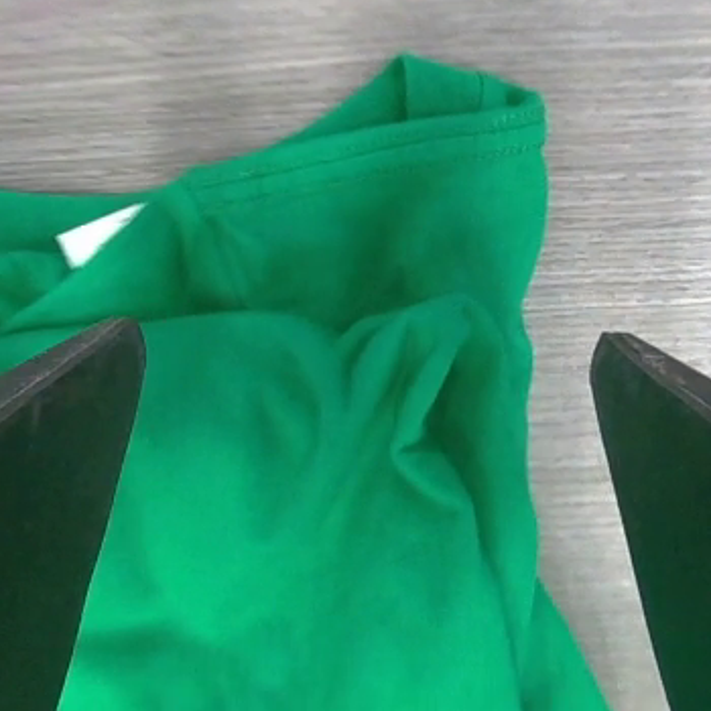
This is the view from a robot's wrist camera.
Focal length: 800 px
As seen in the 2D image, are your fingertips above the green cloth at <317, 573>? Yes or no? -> yes
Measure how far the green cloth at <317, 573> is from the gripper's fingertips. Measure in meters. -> 0.075 m
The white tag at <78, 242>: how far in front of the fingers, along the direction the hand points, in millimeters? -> 51 mm
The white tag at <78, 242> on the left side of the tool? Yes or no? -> yes
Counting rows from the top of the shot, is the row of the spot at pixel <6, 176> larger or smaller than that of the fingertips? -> smaller
